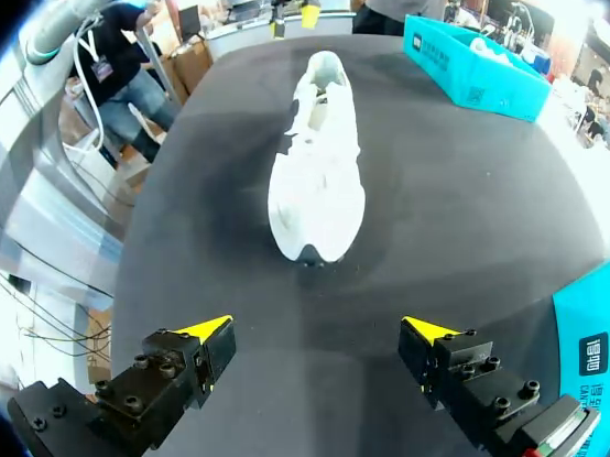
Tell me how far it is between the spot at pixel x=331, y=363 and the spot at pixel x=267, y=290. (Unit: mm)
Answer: About 103mm
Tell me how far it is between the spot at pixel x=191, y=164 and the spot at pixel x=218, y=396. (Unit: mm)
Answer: About 355mm
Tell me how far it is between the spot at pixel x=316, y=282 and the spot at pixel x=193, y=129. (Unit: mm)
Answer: About 409mm
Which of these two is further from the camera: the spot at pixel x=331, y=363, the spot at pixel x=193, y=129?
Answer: The spot at pixel x=193, y=129
